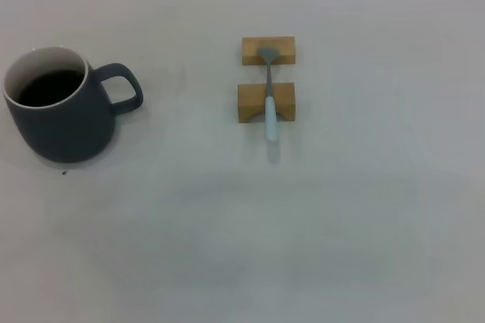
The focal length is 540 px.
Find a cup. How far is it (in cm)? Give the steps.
Location: (68, 130)
Opposite edges: (27, 142), (91, 67)
Apparent span = sqrt((91 - 27)**2 + (142 - 67)**2) = 99 px
True span ~ 10.1 cm
Distance from the camera = focal length * true span / apparent span = 540 * 10.1 / 99 = 55.1 cm
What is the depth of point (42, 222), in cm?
53.1
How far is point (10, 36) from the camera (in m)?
0.656
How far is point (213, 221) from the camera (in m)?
0.530
